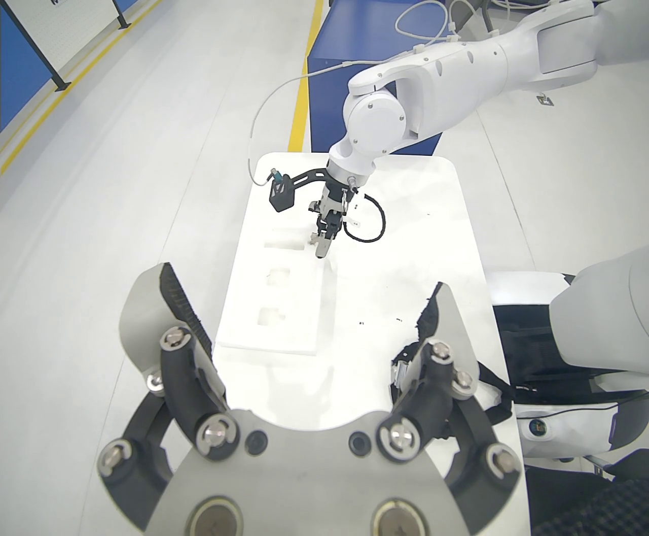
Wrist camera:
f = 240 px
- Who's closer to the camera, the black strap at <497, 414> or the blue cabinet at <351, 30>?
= black strap
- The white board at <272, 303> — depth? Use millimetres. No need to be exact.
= 510
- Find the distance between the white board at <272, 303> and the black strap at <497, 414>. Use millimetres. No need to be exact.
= 467
